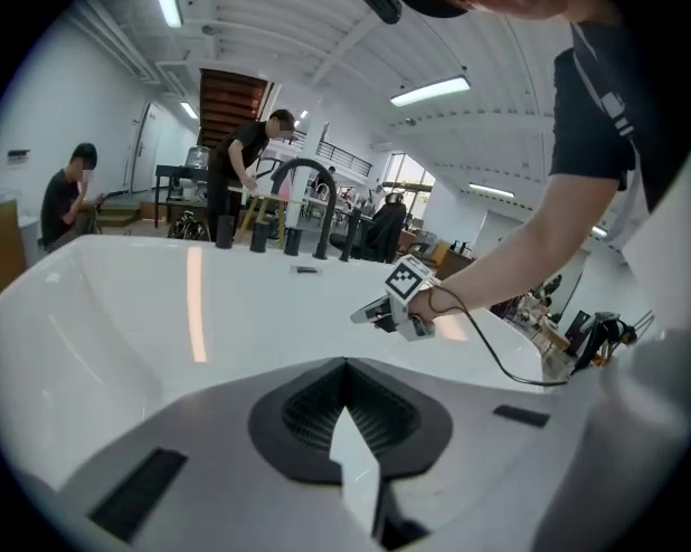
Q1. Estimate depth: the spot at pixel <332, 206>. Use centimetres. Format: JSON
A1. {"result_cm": 47.4}

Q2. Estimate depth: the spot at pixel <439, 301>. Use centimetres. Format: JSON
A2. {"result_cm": 30.3}

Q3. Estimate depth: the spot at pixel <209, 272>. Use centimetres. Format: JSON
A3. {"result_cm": 35.7}

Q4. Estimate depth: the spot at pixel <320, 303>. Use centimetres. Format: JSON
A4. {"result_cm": 55.8}

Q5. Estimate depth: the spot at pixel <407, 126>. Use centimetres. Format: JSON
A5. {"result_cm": 234.7}

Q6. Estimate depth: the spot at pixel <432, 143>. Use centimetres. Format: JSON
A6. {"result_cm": 269.9}

